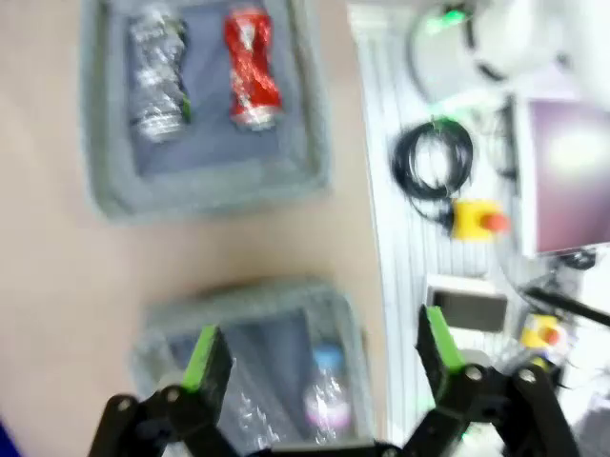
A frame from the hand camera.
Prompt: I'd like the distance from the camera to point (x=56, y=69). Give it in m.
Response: Roughly 0.298 m.

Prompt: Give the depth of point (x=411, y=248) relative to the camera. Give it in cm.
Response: Roughly 57.8 cm.

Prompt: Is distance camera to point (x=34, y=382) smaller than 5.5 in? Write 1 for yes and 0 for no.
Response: 0

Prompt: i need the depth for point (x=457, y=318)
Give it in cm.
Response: Roughly 56.2 cm.

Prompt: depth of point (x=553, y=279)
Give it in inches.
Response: Roughly 25.4 in.

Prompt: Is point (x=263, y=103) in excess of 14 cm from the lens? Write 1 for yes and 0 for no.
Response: 1

